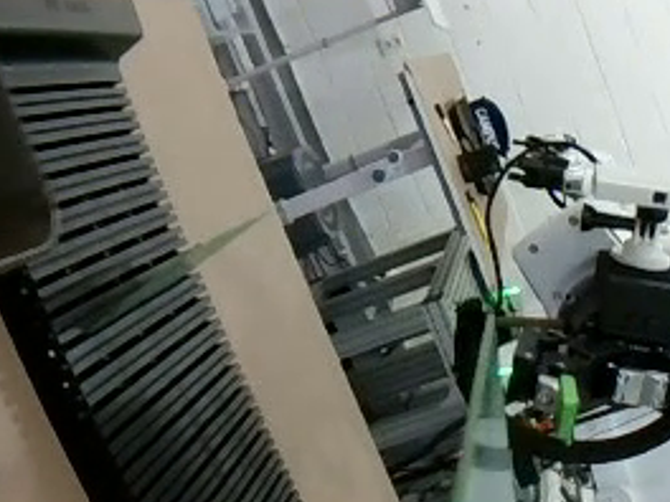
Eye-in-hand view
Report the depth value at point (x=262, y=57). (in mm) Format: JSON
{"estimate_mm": 4038}

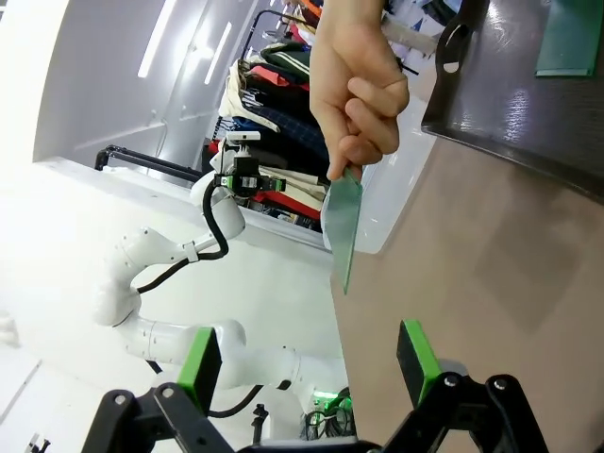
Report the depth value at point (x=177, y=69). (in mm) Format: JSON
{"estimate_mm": 3501}

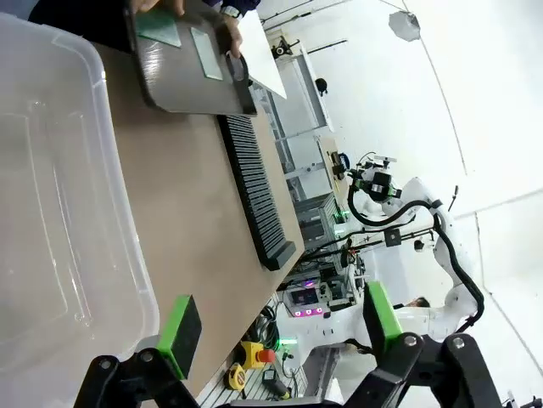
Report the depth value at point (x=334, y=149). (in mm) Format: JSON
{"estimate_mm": 3007}

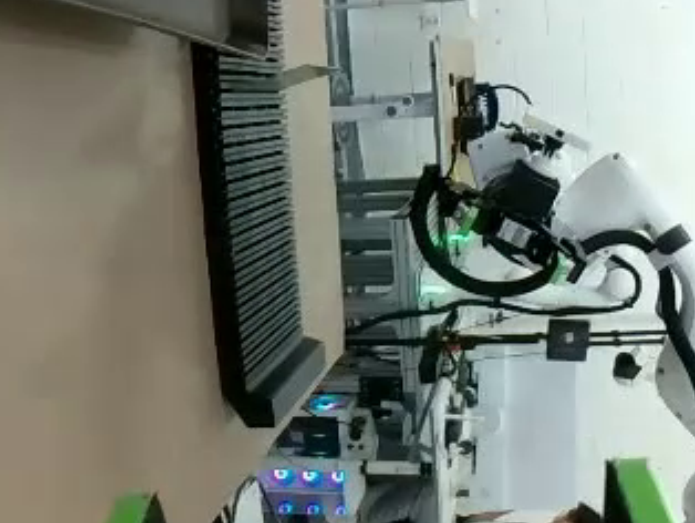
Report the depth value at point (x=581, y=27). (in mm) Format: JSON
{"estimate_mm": 4014}

